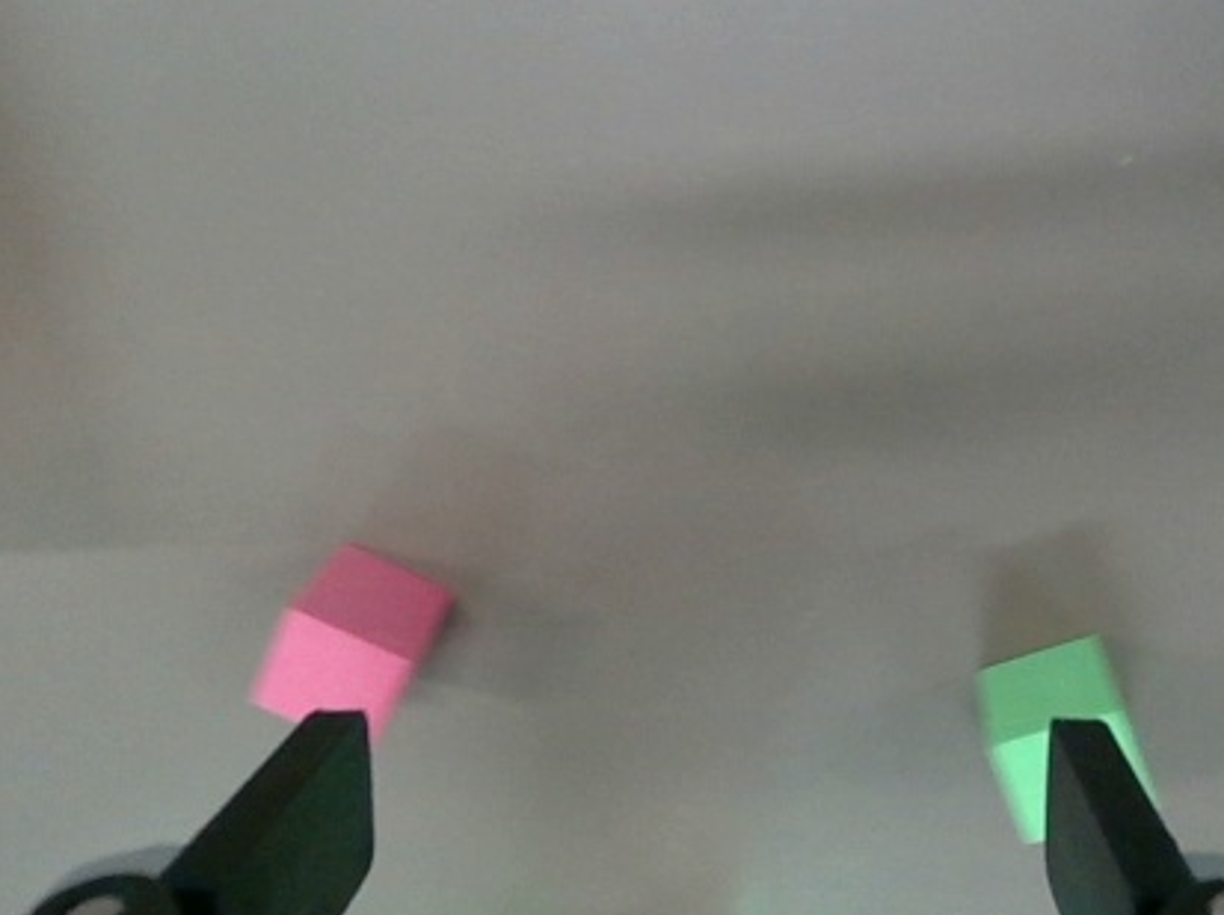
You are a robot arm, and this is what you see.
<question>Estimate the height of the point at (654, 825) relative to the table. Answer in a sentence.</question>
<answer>The point at (654, 825) is 0.0 cm above the table.</answer>
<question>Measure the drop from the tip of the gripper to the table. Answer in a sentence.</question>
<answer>To bring its tips level with the table, the hand must descend 36.0 cm.</answer>
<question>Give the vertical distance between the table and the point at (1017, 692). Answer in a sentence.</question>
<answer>Measured up from the table, the point at (1017, 692) is at 2.5 cm.</answer>
